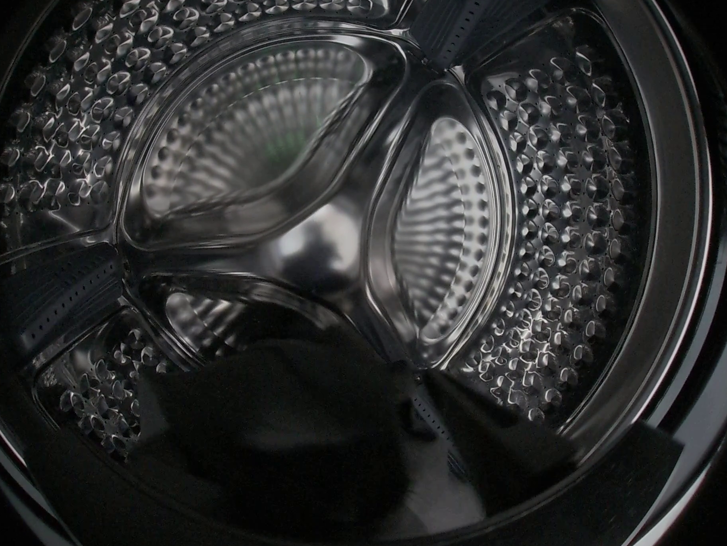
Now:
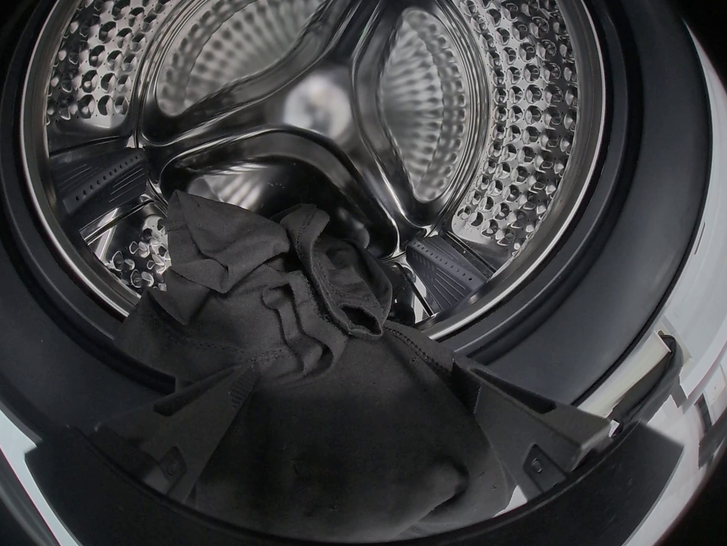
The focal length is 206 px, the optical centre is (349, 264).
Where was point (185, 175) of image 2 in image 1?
[169, 287]
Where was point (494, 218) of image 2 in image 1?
[507, 374]
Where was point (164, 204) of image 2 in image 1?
[143, 313]
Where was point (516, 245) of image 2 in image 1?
[530, 412]
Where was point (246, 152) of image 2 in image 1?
[237, 287]
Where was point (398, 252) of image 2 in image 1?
hidden
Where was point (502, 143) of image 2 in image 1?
[524, 290]
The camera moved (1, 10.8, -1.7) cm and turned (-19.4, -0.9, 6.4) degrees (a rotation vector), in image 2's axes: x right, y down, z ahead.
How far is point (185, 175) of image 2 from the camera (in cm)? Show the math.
In image 1: (169, 287)
Lens distortion: too large to triangulate
Depth ≈ 22.8 cm
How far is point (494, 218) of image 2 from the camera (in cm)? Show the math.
In image 1: (507, 374)
Lens distortion: too large to triangulate
Depth ≈ 25.2 cm
